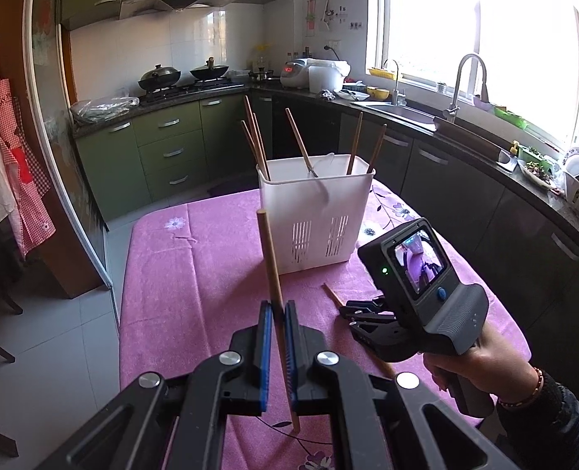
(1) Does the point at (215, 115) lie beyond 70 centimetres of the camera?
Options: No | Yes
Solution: Yes
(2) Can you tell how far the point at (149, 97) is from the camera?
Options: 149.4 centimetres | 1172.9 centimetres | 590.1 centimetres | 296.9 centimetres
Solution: 149.4 centimetres
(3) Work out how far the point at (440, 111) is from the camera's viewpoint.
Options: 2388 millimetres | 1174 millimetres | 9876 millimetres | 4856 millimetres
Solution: 1174 millimetres
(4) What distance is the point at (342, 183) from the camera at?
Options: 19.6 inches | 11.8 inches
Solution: 11.8 inches
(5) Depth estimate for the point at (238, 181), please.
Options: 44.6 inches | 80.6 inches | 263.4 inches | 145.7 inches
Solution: 80.6 inches
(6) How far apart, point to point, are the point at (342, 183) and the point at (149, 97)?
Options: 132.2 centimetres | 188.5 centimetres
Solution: 188.5 centimetres
